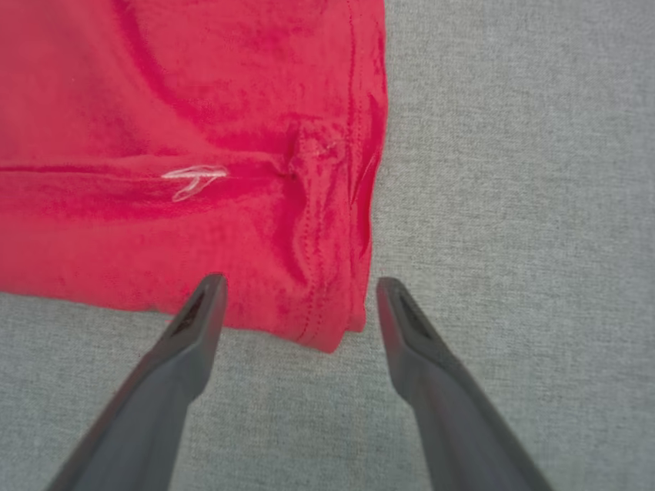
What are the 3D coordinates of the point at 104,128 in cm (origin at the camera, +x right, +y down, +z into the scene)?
(-10.6, -5.6, 17.0)

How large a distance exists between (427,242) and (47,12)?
8.95 inches

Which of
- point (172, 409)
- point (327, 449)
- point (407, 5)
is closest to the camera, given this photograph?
point (172, 409)

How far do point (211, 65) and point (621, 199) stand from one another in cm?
19.3

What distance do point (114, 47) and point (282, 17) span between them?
0.279ft

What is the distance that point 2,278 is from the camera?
154mm

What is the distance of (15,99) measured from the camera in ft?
0.57

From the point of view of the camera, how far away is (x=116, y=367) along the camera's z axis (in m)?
0.15

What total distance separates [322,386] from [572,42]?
19.9cm

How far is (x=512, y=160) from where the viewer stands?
0.17 metres

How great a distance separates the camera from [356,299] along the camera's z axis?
154mm

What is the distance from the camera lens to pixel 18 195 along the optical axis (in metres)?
0.16

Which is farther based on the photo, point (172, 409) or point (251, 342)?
point (251, 342)

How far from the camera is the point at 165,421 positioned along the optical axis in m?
0.07

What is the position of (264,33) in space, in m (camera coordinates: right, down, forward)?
(-0.031, -0.103, 0.183)

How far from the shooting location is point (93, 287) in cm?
15.2

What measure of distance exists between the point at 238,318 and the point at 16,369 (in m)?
0.11

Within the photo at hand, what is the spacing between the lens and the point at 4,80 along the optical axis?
0.18m

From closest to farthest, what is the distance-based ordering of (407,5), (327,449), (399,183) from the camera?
(327,449), (399,183), (407,5)

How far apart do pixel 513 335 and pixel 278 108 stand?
139 mm

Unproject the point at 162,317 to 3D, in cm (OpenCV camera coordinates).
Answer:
(-7.2, 3.2, 15.9)

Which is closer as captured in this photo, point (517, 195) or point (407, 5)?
point (517, 195)
